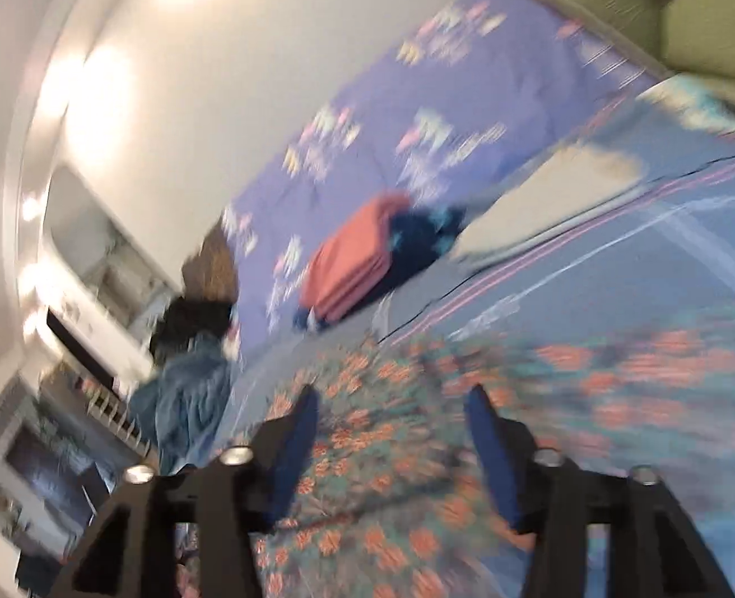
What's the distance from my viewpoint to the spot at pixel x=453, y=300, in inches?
13.1 in
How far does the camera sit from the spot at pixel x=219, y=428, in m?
0.875 m
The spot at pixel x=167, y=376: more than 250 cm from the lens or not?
Nope
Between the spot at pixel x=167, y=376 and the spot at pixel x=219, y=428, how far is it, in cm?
32.5 cm
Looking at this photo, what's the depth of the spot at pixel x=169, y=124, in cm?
128.5 cm
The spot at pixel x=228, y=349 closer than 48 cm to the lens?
Nope
